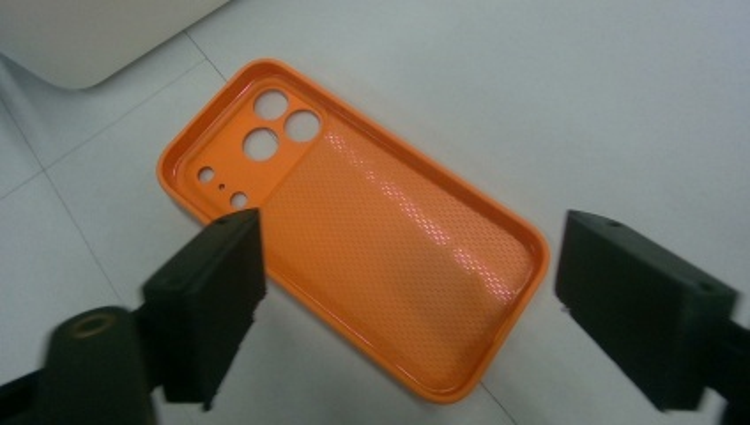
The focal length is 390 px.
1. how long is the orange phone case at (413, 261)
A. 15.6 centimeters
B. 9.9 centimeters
A.
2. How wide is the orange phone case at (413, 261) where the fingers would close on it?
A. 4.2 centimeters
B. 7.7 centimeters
B.
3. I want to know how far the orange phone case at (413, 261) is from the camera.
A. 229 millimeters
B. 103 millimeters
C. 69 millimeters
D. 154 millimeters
D.
